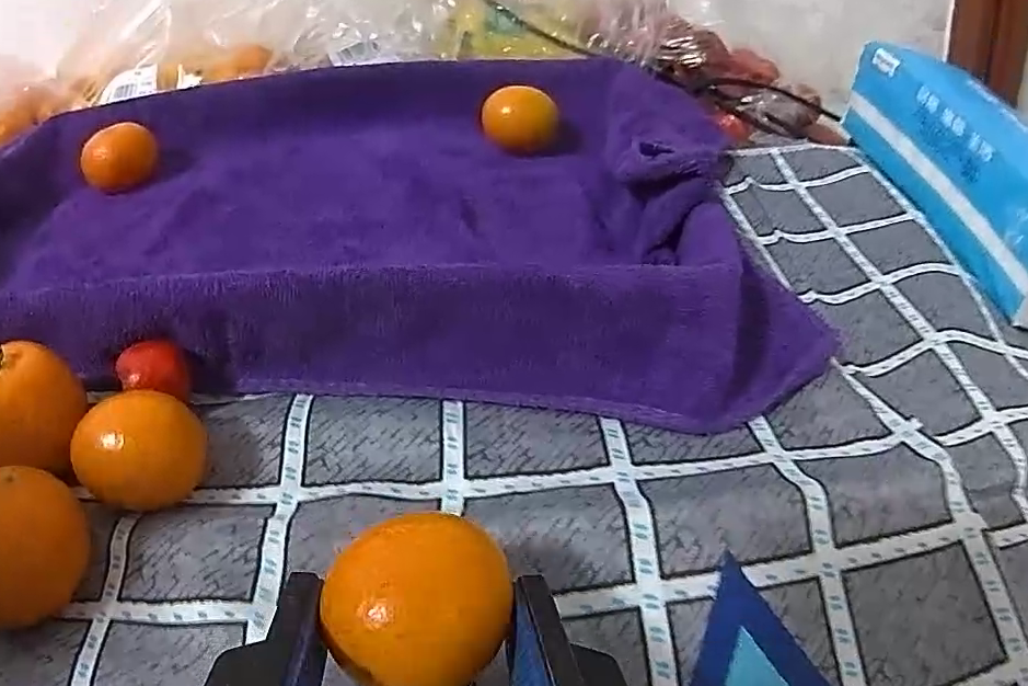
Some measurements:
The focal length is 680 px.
The estimated width of the orange is 0.030 metres.
